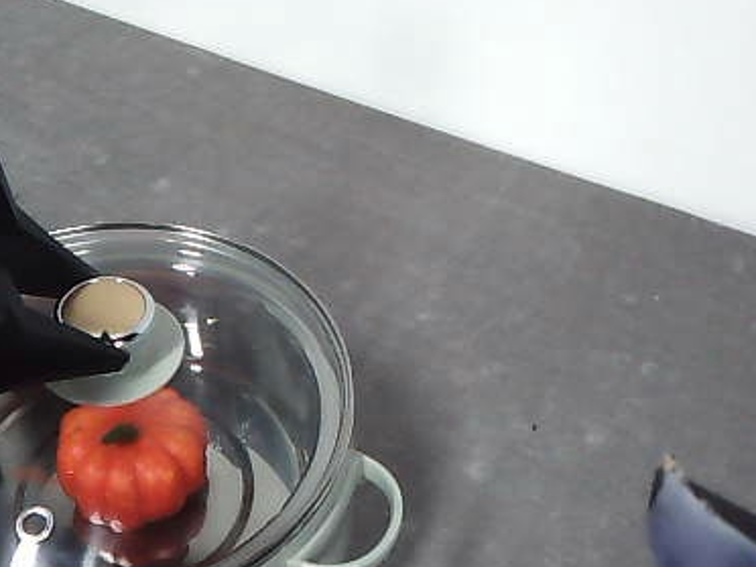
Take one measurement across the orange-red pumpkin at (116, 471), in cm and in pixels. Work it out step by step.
Actual span ≈ 7.6 cm
Opposite edges: (60, 484), (205, 452)
Apparent span = √((205 − 60)² + (484 − 452)²) = 148 px
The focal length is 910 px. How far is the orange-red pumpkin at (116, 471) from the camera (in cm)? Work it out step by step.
Depth = focal length × actual span / apparent span = 910 × 7.6 / 148 = 46.7 cm
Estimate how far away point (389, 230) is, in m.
0.768
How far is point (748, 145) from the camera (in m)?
0.748
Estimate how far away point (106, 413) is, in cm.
48.4
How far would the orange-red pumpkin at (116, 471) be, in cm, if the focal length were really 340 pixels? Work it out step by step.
Depth = focal length × actual span / apparent span = 340 × 7.6 / 148 = 17.5 cm
